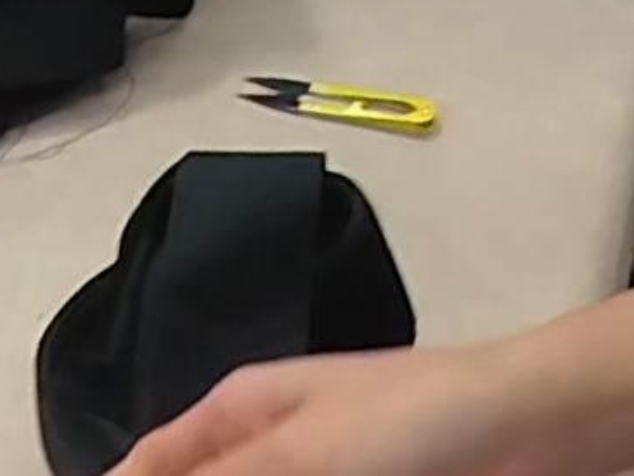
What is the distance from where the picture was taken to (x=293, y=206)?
1.137ft

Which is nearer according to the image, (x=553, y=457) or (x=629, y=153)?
(x=553, y=457)

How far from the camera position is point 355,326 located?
35.2cm

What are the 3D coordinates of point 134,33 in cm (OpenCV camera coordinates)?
(-10.2, -11.4, 57.7)

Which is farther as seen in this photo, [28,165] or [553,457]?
[28,165]

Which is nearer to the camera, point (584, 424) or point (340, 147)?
point (584, 424)

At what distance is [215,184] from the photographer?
0.361 m

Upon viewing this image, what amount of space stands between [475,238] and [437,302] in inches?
1.77

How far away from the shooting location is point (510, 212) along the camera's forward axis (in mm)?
501

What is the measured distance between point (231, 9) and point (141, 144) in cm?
11.8

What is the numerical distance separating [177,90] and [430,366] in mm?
312

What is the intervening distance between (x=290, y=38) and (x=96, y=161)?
0.428ft

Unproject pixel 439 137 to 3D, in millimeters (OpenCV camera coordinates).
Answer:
(62, -51, 524)

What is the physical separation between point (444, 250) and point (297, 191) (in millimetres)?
149

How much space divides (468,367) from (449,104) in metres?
0.276

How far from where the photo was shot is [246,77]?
1.834 ft

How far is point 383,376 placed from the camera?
28.3 centimetres

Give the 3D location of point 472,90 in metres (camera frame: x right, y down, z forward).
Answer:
(0.081, -0.078, 0.544)

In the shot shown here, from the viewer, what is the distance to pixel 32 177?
0.512 meters

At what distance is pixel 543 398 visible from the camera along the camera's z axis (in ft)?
0.925

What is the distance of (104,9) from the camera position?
56.7 centimetres
